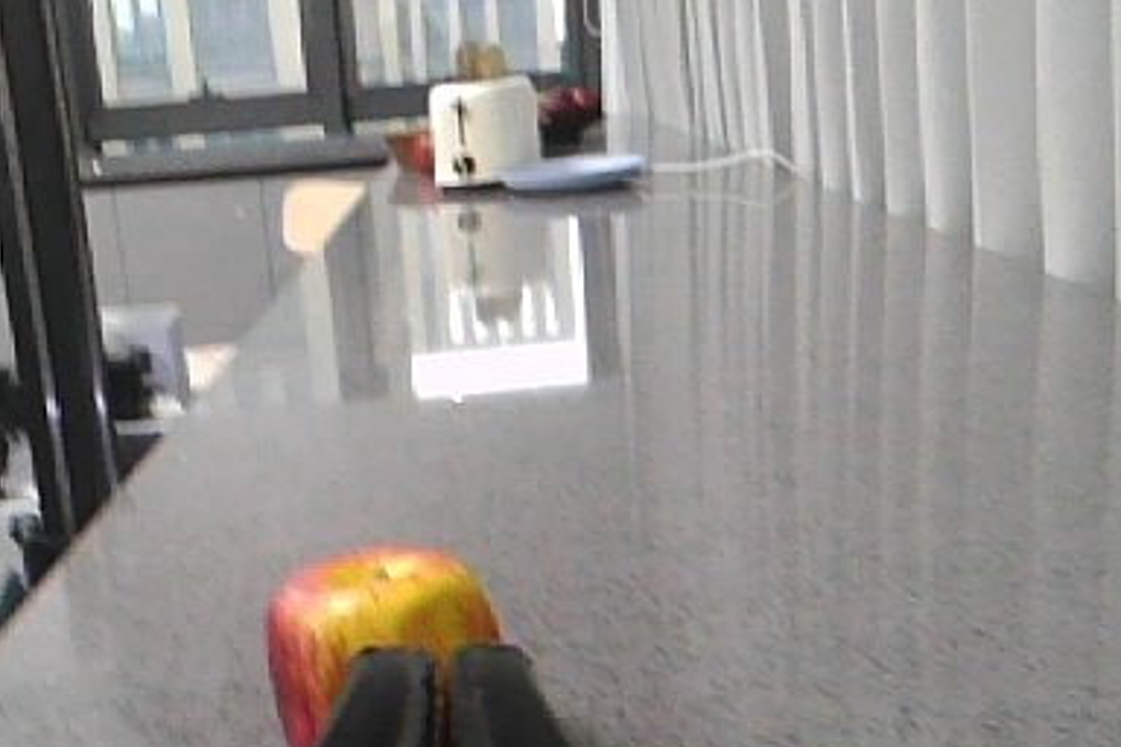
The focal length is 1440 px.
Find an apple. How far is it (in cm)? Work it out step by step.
Position in the image: (378, 608)
Edges: (268, 680), (469, 566)
Span in pixels = sqrt((469 - 268)^2 + (680 - 566)^2) = 231 px
Real span: about 6.7 cm
Distance from the camera = focal length * real span / span in pixels = 1440 * 6.7 / 231 = 41.8 cm
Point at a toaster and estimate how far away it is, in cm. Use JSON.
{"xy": [486, 126], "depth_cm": 223.6}
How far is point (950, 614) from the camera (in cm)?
51.7
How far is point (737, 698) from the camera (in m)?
0.465
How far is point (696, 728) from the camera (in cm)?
44.7
